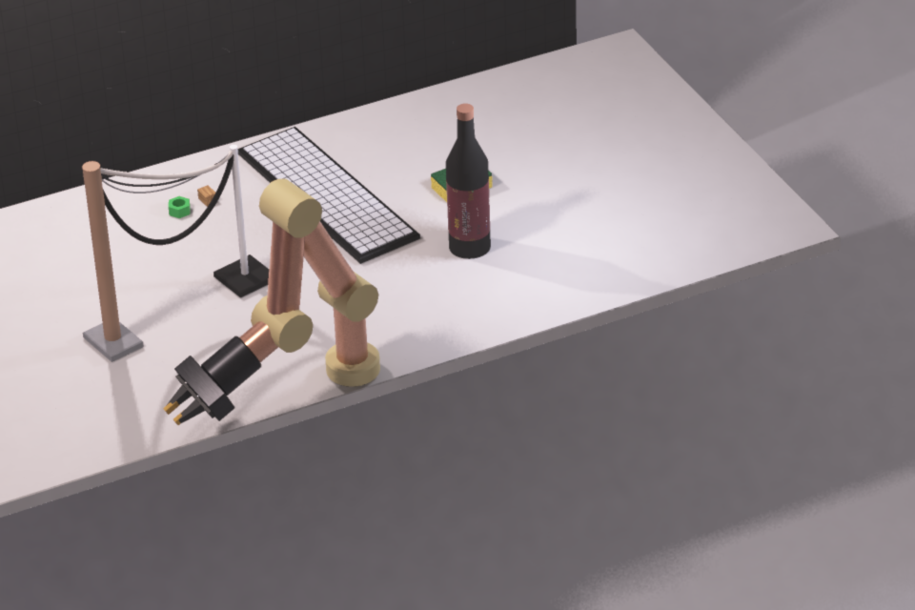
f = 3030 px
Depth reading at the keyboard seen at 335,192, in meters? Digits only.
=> 5.61
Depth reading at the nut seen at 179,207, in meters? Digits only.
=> 5.58
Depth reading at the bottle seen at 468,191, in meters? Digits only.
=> 5.36
